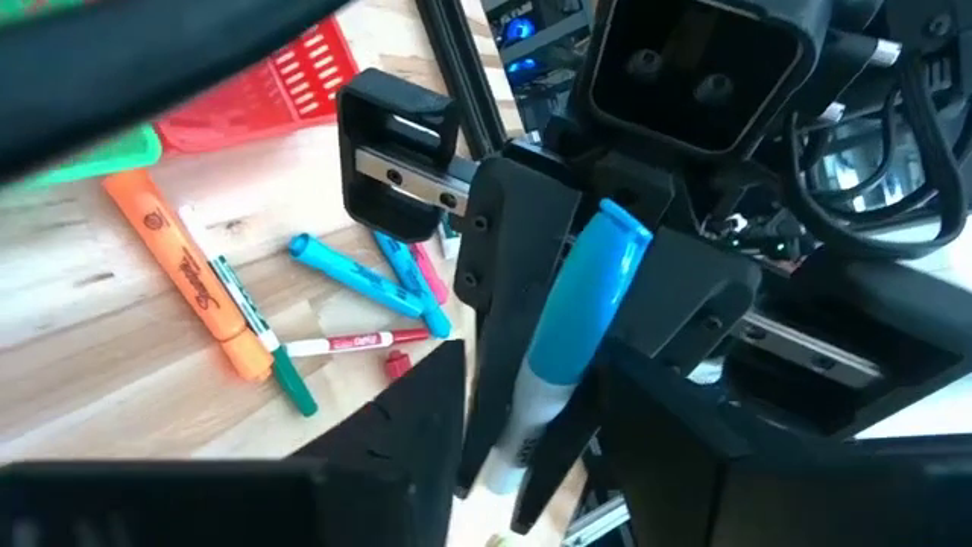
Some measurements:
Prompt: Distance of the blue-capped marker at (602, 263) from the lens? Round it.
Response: About 9 cm

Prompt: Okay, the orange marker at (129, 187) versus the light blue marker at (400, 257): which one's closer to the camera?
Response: The orange marker

